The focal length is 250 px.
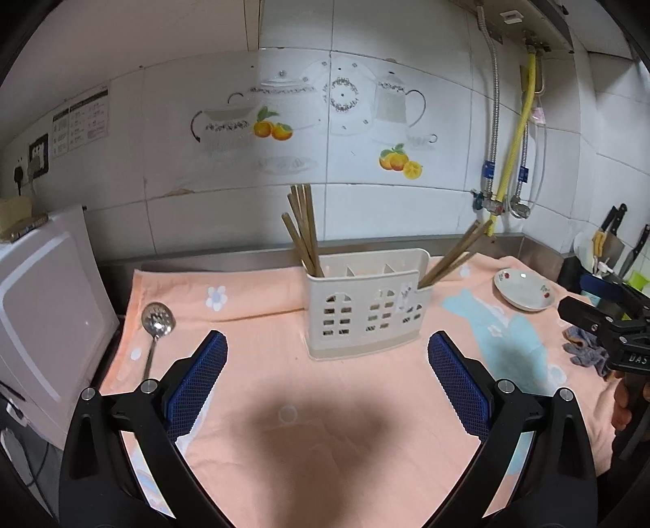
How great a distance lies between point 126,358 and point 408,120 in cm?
66.4

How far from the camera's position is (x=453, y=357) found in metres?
0.085

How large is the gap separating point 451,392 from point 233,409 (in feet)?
0.928

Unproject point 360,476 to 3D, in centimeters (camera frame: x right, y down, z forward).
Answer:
(3.5, 22.8, 19.3)

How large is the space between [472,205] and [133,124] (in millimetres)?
739

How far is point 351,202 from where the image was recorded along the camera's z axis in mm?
456

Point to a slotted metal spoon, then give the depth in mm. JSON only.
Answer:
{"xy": [157, 325], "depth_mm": 358}

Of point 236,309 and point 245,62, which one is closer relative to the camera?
point 245,62

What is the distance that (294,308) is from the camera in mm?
450

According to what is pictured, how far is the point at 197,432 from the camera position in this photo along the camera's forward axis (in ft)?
0.728

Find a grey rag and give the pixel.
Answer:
(585, 349)

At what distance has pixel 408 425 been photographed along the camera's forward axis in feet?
0.822

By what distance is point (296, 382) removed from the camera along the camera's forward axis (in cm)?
31.5

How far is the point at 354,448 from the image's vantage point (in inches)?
8.90

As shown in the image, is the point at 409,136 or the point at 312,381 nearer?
the point at 312,381

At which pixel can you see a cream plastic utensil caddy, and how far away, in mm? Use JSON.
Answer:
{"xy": [366, 313], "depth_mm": 330}

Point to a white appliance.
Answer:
[45,317]

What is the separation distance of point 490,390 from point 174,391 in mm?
106

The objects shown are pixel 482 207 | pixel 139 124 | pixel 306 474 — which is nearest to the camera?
pixel 306 474

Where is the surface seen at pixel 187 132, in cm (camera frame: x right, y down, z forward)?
(-22.9, -21.4, 32.3)

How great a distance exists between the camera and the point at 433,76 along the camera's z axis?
370 mm

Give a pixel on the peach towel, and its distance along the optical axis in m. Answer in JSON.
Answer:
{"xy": [309, 406], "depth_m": 0.279}
